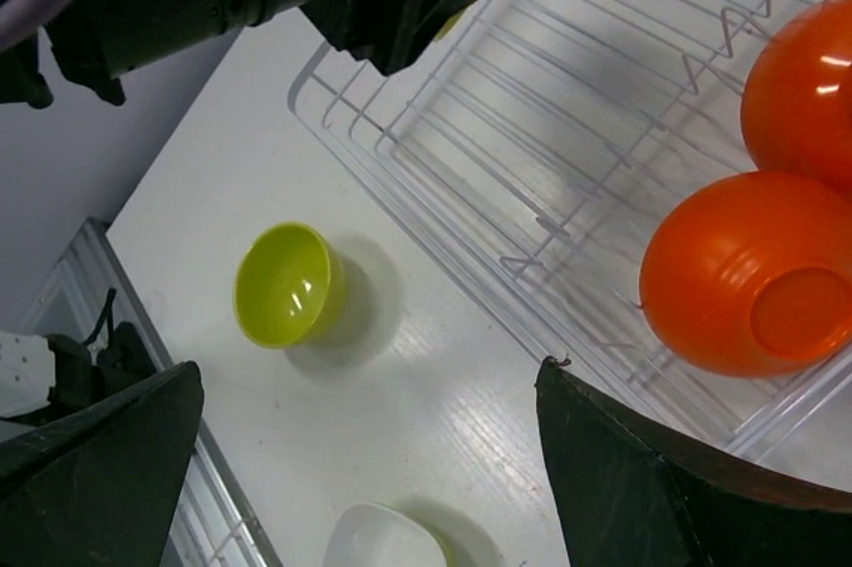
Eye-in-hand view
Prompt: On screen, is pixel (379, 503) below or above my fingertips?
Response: Below.

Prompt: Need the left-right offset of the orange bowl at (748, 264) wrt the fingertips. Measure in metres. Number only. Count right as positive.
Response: 0.171

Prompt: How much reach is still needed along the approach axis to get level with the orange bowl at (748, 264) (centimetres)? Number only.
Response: 10.6

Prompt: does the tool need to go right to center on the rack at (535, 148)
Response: Yep.

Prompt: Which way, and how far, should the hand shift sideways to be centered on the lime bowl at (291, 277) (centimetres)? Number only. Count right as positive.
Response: -8.7

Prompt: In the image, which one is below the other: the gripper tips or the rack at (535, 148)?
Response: The gripper tips.

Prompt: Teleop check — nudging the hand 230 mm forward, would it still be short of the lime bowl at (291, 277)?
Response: Yep.

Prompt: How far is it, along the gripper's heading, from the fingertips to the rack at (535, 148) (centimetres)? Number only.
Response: 31.3

